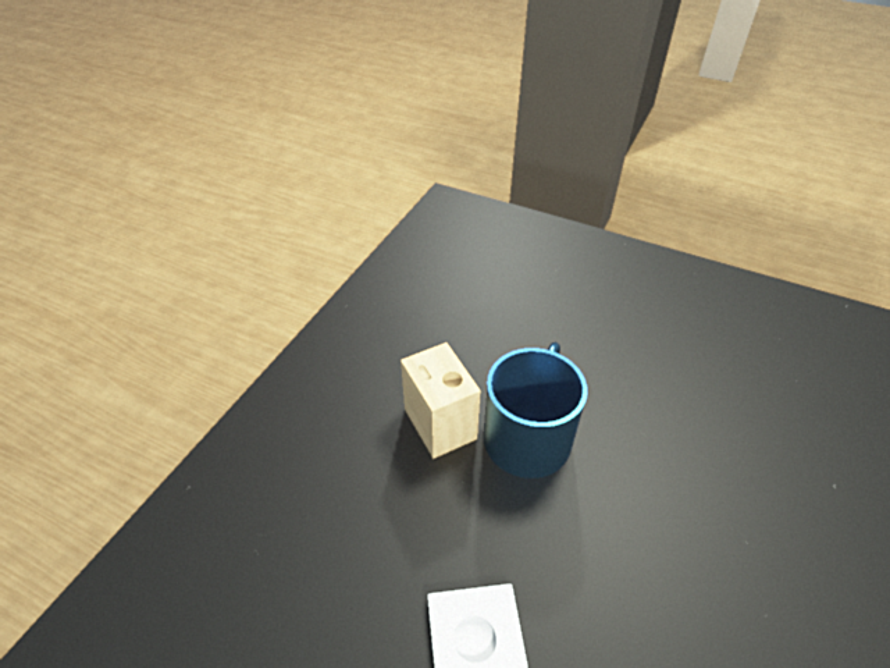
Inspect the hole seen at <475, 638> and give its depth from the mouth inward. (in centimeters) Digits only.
0.8
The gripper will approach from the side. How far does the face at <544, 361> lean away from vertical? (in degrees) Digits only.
0
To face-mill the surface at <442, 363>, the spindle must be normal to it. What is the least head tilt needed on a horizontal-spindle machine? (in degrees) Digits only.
90
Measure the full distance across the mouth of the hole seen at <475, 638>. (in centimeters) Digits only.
3.3
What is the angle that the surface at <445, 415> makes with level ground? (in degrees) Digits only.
90
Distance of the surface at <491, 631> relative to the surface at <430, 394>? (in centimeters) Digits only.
19.4
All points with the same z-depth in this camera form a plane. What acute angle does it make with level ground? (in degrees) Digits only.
43
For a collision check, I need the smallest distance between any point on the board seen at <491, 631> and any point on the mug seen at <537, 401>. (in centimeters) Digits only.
10.4
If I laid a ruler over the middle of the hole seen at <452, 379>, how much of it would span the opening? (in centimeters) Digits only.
1.9
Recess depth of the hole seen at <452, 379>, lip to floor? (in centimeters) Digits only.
1.1
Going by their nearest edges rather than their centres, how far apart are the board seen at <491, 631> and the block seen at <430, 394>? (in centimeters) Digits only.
13.0
